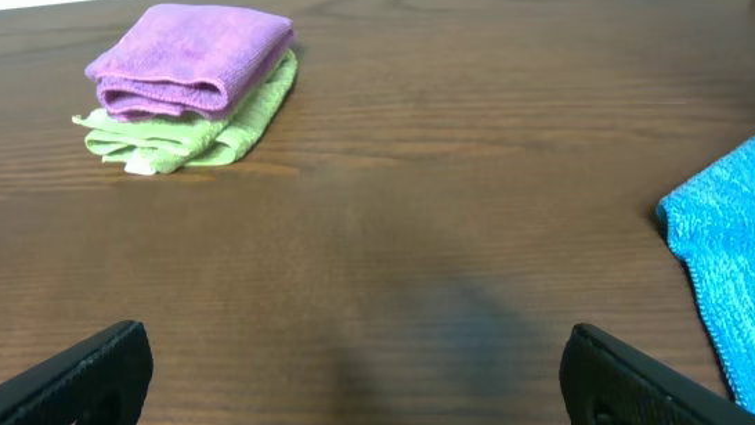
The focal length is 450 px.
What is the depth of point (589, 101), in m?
0.34
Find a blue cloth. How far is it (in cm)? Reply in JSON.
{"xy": [725, 213], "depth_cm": 24.7}
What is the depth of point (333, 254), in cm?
26.7
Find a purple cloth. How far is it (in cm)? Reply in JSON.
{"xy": [197, 53], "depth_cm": 31.1}
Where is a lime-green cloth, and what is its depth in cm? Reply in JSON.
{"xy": [165, 143], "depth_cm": 31.1}
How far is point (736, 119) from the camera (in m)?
0.32
